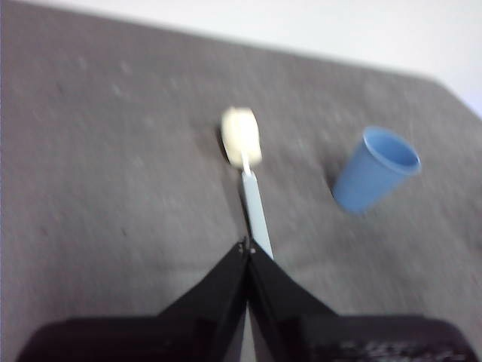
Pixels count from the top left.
**Question:** Which half of the photo would you search to find the cup, left or right?
A: left
B: right
**Answer:** B

**Question:** Should a stitched panorama frame go on the left or right edge to reveal more space on the cup's side of the gripper?
A: left
B: right
**Answer:** B

